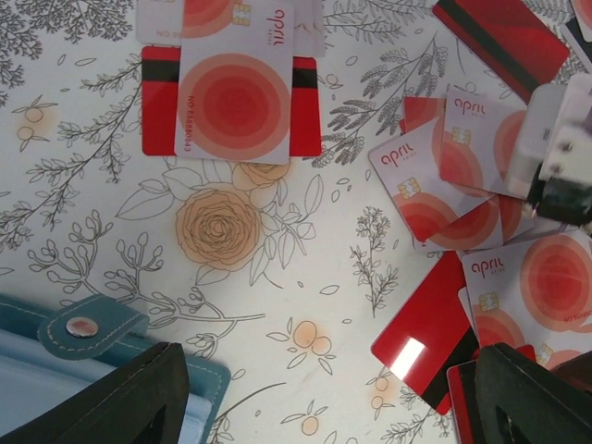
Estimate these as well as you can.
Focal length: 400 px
Query: If the aim is to nudge the red-dot card at (236, 48) so it ends up nearer the solid red card at (495, 25), should the gripper contact the red-dot card at (236, 48) on its right or left side from the camera's perspective?
Result: Left.
Query: If someone who confuses left with right were asked to point at the object on the right here, which would they point at, the solid red card at (495, 25) or the red-dot card at (236, 48)?
Result: The red-dot card.
